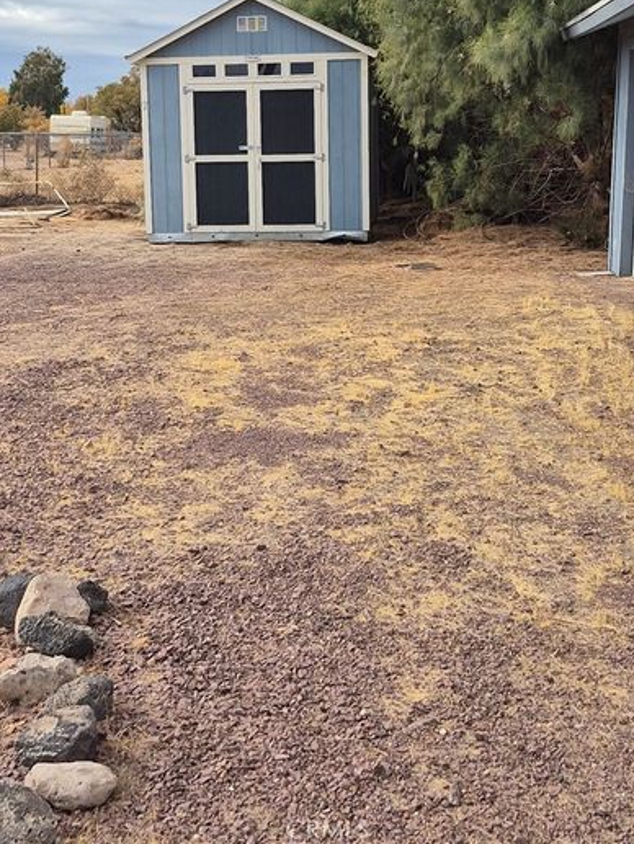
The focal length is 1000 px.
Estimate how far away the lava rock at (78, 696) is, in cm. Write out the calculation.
Edges: (47, 699), (112, 709)
True size ≈ 17.2 cm
Apparent size = √((112 - 47)² + (709 - 699)²) = 66 px
Distance from the camera = focal length × true size / apparent size = 1000 × 17.2 / 66 = 260.6 cm
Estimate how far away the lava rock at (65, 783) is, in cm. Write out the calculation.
Edges: (25, 784), (117, 780)
True size ≈ 21.1 cm
Apparent size = √((117 - 25)² + (784 - 780)²) = 92 px
Distance from the camera = focal length × true size / apparent size = 1000 × 21.1 / 92 = 229.3 cm
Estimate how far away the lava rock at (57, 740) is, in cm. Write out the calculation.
Edges: (16, 741), (99, 732)
True size ≈ 20.2 cm
Apparent size = √((99 - 16)² + (741 - 732)²) = 83 px
Distance from the camera = focal length × true size / apparent size = 1000 × 20.2 / 83 = 243.4 cm
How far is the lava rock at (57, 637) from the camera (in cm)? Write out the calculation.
Edges: (19, 626), (96, 648)
True size ≈ 23.3 cm
Apparent size = √((96 - 19)² + (648 - 626)²) = 80 px
Distance from the camera = focal length × true size / apparent size = 1000 × 23.3 / 80 = 291.2 cm
